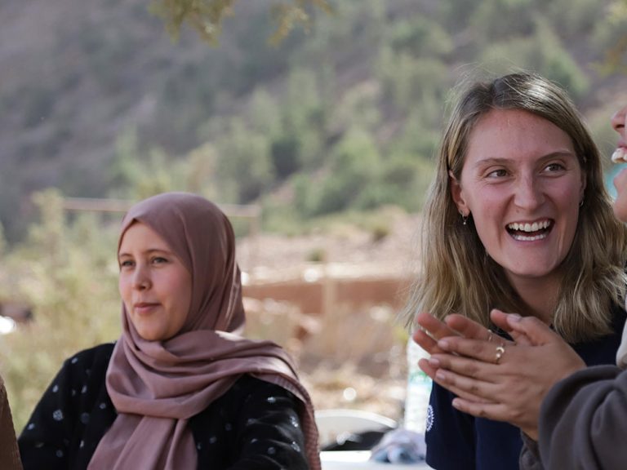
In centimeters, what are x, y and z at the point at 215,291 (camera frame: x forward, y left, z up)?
(276, 27, -16)

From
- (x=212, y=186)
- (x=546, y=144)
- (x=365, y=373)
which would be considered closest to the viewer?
(x=546, y=144)

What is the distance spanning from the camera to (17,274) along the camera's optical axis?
17.1m

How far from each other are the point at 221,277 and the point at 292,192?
26780mm

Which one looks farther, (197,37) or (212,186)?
(197,37)

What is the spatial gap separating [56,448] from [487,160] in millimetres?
1349

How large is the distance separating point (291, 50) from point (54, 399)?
3311cm

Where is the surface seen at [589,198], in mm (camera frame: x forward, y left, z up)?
(2158, -593, 78)

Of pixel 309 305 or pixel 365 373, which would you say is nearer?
pixel 365 373

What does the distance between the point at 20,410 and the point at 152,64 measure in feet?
102

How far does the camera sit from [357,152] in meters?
28.4

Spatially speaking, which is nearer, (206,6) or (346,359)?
(206,6)

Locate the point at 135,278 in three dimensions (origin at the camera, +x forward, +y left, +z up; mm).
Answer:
(2633, 468, -115)

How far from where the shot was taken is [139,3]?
125 feet

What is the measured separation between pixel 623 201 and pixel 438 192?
0.74 m

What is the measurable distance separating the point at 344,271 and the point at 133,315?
1323 cm

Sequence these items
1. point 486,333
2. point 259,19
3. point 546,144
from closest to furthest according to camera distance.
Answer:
point 486,333 → point 546,144 → point 259,19

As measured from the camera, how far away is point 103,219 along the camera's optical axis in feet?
92.5

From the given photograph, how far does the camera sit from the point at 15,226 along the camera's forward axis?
27.9m

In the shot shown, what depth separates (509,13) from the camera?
3100cm

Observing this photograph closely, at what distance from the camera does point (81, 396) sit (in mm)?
2658

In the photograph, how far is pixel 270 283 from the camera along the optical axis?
13836 mm

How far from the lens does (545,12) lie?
31125mm
